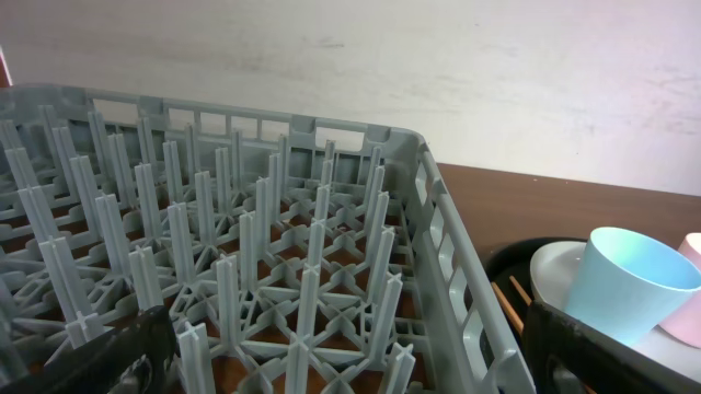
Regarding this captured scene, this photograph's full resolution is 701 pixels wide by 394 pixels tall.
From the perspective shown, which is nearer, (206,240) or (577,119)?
(206,240)

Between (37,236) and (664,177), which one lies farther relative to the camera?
(664,177)

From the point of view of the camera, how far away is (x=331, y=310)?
0.942 ft

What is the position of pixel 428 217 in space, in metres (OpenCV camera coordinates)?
(0.074, 0.019, 0.339)

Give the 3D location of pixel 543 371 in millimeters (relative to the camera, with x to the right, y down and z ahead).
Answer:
(47, 43, 86)

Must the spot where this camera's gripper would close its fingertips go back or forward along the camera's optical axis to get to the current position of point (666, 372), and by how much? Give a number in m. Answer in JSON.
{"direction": "back", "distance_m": 0.035}

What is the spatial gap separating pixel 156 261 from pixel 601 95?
0.670 meters

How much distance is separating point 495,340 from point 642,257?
217 mm

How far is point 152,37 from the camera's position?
0.545 metres

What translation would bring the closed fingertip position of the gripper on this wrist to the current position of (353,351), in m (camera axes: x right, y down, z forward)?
(0.002, 0.081, 0.168)

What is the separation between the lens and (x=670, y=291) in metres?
0.258

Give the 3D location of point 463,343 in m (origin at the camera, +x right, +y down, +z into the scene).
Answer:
(0.070, 0.091, 0.222)

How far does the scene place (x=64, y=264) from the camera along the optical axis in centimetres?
22.1

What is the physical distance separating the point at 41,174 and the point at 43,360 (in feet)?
0.877

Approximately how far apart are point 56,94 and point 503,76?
61.3 cm

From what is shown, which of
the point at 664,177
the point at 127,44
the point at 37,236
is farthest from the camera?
the point at 664,177

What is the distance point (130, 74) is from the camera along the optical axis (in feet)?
1.885

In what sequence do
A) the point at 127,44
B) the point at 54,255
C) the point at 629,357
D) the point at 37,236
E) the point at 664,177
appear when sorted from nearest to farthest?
1. the point at 629,357
2. the point at 54,255
3. the point at 37,236
4. the point at 127,44
5. the point at 664,177

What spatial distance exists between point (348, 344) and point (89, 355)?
225mm

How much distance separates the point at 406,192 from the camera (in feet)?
1.507

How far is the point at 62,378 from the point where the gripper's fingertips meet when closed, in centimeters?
6.0

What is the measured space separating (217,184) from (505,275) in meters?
0.324

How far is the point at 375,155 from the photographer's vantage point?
0.422m

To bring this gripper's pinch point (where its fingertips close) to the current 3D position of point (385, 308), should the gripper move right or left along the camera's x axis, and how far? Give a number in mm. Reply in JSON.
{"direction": "right", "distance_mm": 23}

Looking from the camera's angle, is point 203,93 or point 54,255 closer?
point 54,255

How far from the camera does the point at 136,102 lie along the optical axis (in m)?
0.436

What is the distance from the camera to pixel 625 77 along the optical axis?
55.4 cm
